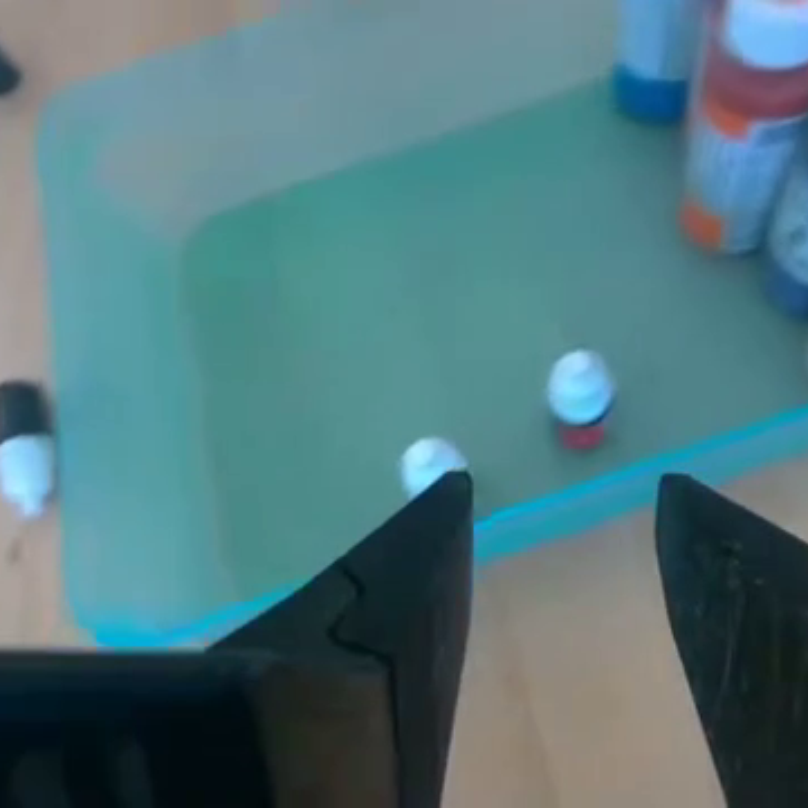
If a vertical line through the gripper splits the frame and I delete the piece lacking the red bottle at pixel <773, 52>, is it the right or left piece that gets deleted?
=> left
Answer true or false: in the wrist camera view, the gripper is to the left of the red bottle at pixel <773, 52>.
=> true
